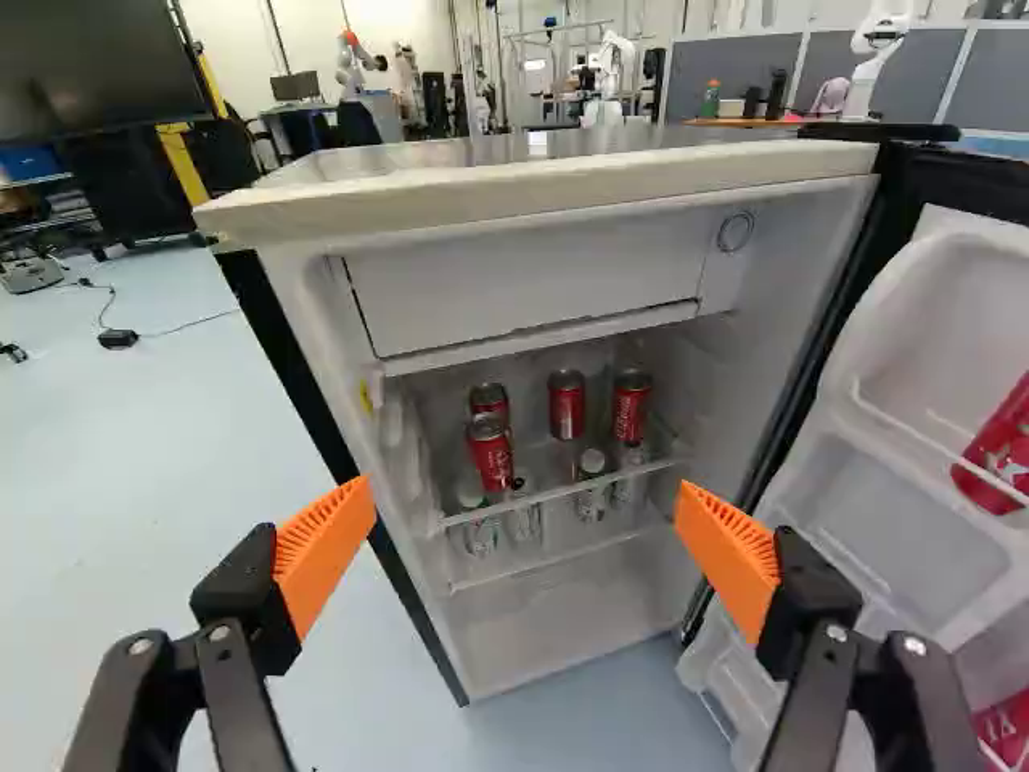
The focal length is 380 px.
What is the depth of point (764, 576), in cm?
11.9
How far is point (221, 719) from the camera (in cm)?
8.1
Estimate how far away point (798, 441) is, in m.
0.341
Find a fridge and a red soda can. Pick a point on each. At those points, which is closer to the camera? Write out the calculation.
Fridge: pixel (815, 296), depth ≈ 33.2 cm
Red soda can: pixel (487, 430), depth ≈ 49.6 cm
Depths: 33.2 < 49.6
Closer: fridge
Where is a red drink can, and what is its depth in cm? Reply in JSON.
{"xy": [487, 398], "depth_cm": 54.7}
